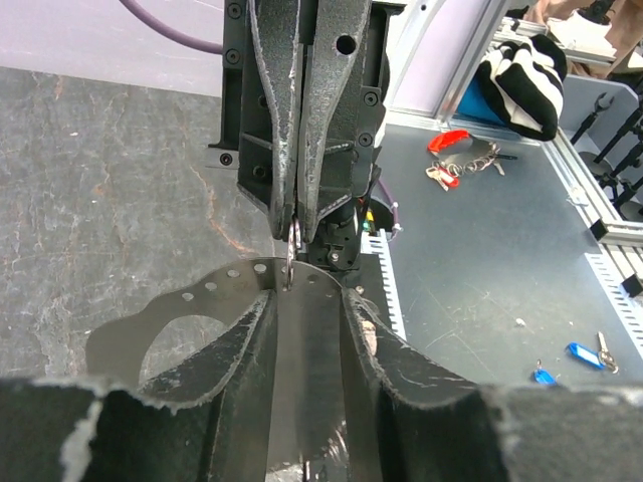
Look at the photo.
The distance between the lens and pixel <533, 64> is eight hundred thirty-one millimetres.
Looking through the camera, pixel <6, 207> is about five hundred twenty-three millimetres away.
The distance between the lens and pixel <184, 159> is six hundred forty-five millimetres.
The depth of pixel <57, 43> is seven hundred ten millimetres.
Between pixel <436, 354> and pixel <447, 199>, the object deeper in the scene is pixel <447, 199>.
